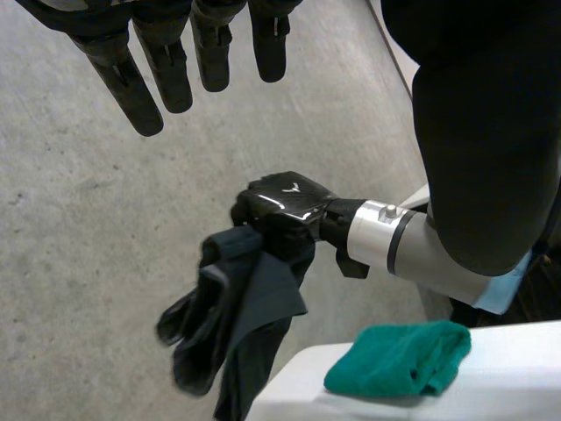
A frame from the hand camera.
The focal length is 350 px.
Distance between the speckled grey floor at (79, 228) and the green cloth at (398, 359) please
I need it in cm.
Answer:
60.4 cm.
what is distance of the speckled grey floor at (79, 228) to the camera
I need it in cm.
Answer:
62.8 cm.
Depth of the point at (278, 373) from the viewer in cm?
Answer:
85.1 cm.
